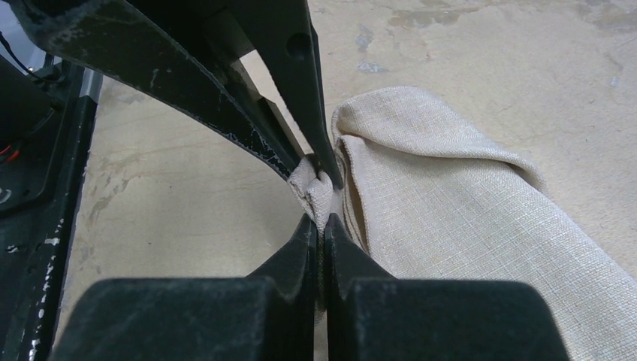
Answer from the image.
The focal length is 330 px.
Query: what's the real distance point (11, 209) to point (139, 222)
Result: 112 mm
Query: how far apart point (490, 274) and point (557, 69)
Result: 156 mm
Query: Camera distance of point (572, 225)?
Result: 152 mm
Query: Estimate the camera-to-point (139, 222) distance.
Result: 224 mm
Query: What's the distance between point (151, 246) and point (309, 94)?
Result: 162 mm
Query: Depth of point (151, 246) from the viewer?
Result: 211 mm
